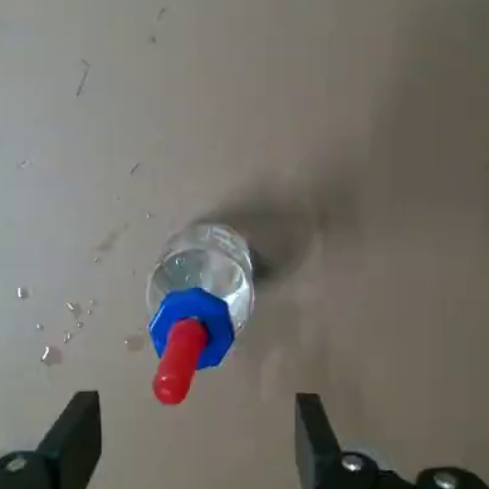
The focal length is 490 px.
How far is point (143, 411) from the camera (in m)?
0.332
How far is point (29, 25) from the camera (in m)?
0.272
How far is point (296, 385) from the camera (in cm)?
32.7
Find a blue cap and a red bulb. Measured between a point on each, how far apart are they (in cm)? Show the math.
Blue cap: pixel (195, 303), depth ≈ 20.2 cm
Red bulb: pixel (187, 338), depth ≈ 19.0 cm
Offset in the image plane ≈ 1.3 cm
Depth offset = 20.2 − 19.0 = 1.2 cm
Total distance = √(offset in the image plane² + depth offset²) = √(1.3² + 1.2²) = 1.8 cm
